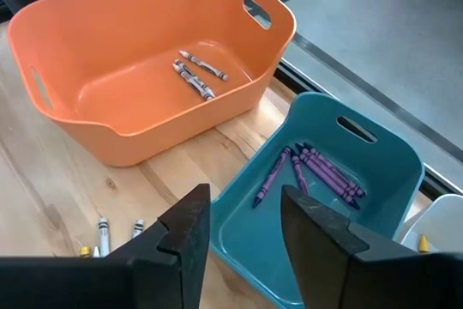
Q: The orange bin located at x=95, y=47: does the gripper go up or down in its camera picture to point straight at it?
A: Up
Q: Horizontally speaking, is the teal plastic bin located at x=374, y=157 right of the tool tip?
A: Yes
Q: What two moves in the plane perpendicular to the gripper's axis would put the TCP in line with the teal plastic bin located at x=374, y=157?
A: Right: 15 cm, then down: 6 cm
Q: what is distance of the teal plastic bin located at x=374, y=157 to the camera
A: About 31 cm
